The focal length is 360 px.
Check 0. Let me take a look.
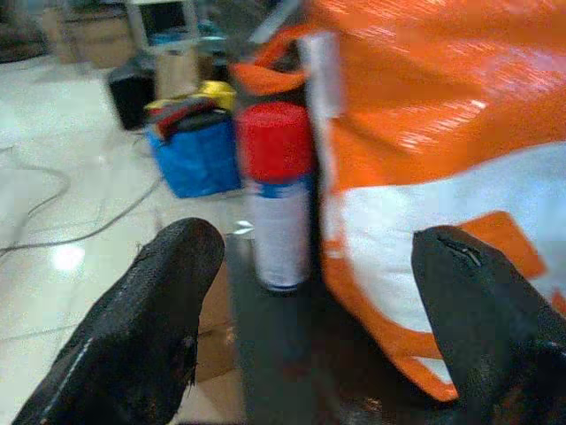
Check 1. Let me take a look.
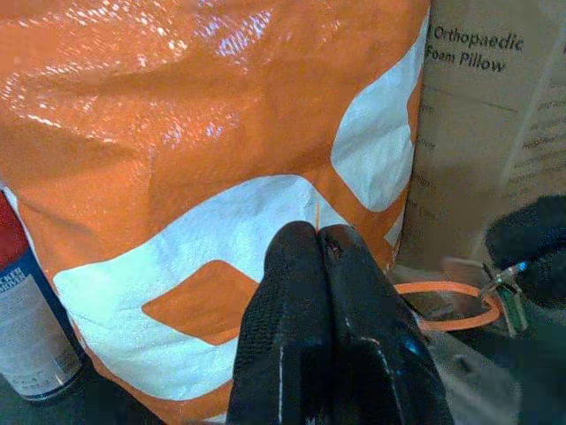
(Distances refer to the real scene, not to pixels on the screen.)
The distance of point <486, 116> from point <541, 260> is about eight inches.
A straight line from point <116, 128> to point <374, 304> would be five inches long.
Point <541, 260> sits four inches from the camera.
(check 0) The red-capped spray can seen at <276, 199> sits fourteen inches from the camera.
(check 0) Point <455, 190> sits eight inches from the camera.
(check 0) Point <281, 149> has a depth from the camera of twelve inches.
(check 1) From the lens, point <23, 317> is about eleven inches away.
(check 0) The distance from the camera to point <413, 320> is eleven inches.
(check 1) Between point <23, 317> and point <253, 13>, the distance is eleven inches.
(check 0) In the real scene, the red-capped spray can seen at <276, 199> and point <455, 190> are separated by seven inches, point to point.
